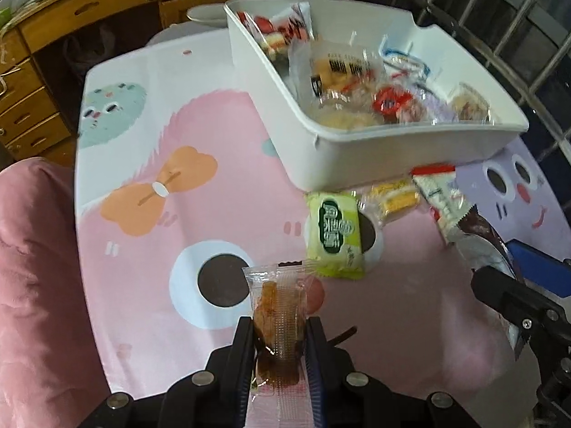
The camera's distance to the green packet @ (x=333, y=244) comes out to 0.206 meters.
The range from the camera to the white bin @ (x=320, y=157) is 0.179 meters.
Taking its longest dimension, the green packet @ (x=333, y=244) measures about 0.066 meters.
